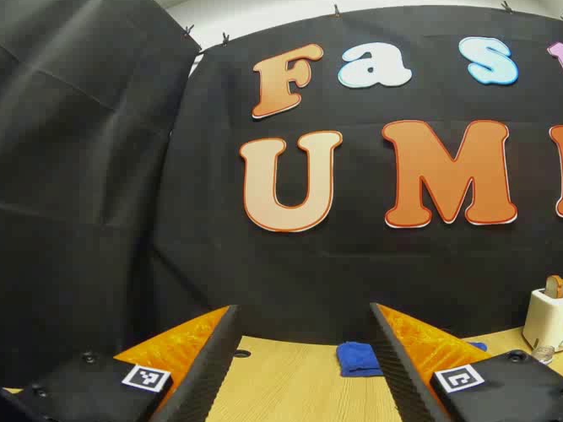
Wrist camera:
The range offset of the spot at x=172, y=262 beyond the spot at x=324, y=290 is 16 centimetres.
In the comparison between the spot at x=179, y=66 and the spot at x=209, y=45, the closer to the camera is the spot at x=179, y=66.
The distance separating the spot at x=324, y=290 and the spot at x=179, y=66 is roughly 123 centimetres.
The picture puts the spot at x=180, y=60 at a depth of 104 centimetres.
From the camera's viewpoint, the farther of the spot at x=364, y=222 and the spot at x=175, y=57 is the spot at x=175, y=57.
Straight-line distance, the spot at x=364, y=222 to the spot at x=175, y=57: 116 centimetres.
